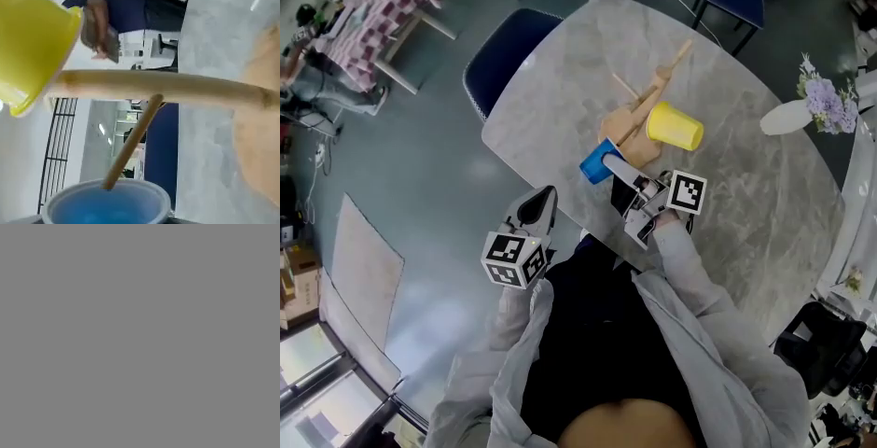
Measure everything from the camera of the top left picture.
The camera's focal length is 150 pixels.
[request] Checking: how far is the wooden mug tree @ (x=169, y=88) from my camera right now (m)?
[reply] Maybe 0.10 meters.
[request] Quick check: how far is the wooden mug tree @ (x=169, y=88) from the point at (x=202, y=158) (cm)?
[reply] Straight line: 24 centimeters.
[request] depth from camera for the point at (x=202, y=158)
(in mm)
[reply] The camera is 295 millimeters from the point at (x=202, y=158).
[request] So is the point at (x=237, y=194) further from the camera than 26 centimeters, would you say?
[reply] No
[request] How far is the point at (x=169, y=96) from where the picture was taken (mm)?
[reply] About 106 millimeters from the camera.
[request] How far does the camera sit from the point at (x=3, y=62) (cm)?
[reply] About 7 centimeters.
